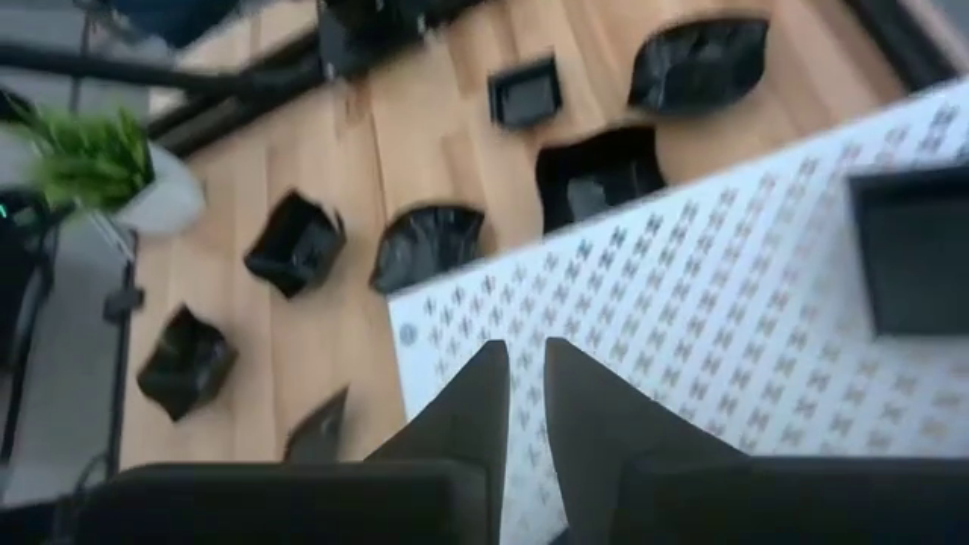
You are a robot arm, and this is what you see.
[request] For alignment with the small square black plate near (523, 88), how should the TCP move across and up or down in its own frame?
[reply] 1.0 in to the right and 2.3 in up
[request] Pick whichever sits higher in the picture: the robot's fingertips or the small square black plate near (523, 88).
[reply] the small square black plate near (523, 88)
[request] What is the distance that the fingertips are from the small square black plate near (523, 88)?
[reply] ~14.2 in
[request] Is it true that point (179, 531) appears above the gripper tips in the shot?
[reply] no
